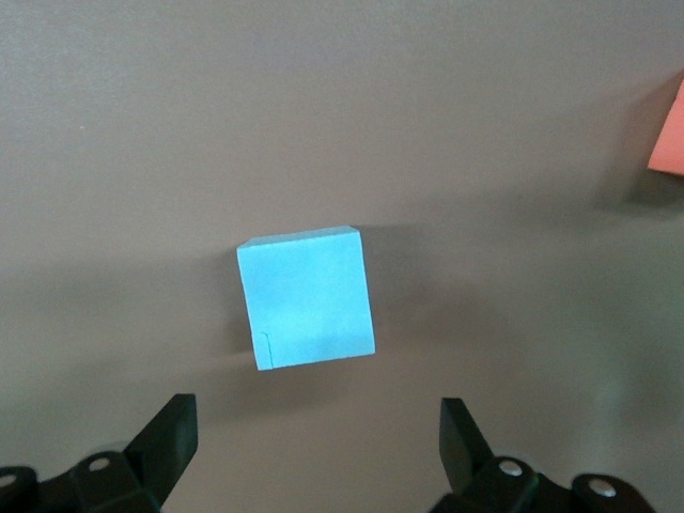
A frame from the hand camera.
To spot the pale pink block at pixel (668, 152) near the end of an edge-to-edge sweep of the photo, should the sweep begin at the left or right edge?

Left

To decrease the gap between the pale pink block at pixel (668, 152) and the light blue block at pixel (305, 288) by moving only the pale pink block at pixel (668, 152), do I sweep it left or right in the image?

Left

